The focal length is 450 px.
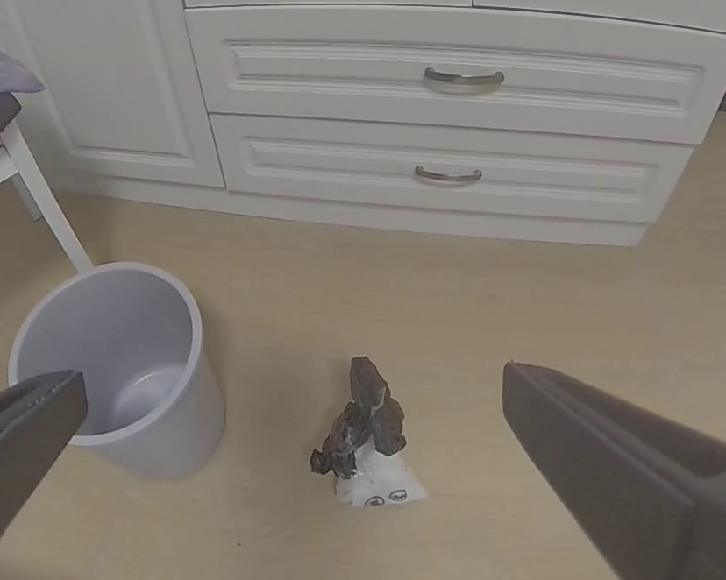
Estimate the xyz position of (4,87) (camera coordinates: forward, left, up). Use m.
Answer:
(0.402, 0.430, 0.220)

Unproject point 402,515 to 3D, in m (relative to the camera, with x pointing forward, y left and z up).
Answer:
(0.600, -0.056, -0.295)

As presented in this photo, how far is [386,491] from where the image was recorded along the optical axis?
1.899ft

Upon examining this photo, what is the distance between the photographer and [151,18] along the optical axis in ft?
1.745

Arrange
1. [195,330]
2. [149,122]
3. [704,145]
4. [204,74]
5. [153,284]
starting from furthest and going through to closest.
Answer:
[704,145], [149,122], [204,74], [153,284], [195,330]

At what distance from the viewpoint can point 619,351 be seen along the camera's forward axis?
733 mm

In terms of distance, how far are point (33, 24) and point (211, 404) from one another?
67.4 cm

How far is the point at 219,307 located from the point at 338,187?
294 millimetres

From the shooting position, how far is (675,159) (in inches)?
25.92

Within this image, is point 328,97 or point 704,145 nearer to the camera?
point 328,97

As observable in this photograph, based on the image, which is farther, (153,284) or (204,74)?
(204,74)

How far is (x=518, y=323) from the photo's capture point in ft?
2.510

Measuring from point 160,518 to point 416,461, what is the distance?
1.137ft

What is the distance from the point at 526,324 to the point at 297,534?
465 millimetres

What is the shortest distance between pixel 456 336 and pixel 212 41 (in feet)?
1.939

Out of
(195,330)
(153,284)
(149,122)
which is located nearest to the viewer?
(195,330)

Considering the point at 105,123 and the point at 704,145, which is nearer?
the point at 105,123

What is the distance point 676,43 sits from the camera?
1.617 feet

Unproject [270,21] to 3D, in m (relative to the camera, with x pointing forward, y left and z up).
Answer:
(0.526, 0.117, 0.354)

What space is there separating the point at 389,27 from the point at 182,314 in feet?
1.471

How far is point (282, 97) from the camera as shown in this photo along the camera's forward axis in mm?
630

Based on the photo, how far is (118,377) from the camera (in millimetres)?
634

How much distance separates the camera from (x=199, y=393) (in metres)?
0.491
